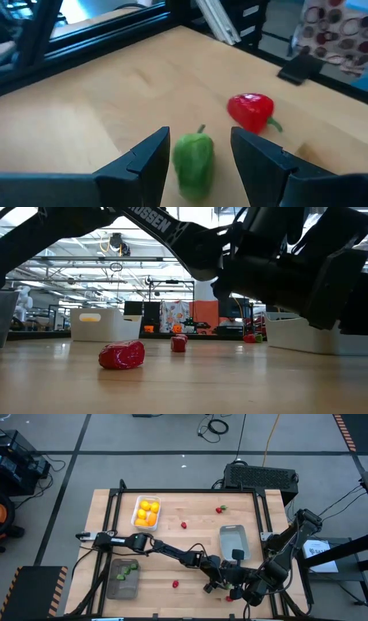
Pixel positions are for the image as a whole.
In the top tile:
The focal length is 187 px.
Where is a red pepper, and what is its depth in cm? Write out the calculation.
Position in the image: (252, 111)
Opposite edges: (231, 115), (273, 111)
Size in the image = √((273 - 231)² + (115 - 111)²) = 42 px
True size ≈ 3.0 cm
Depth = focal length × true size / size in the image = 187 × 3.0 / 42 = 13.4 cm
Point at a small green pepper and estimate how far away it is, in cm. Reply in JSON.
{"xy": [193, 159], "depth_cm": 9.7}
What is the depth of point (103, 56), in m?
0.22
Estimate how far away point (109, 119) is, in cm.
15.2
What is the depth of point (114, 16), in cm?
29.0
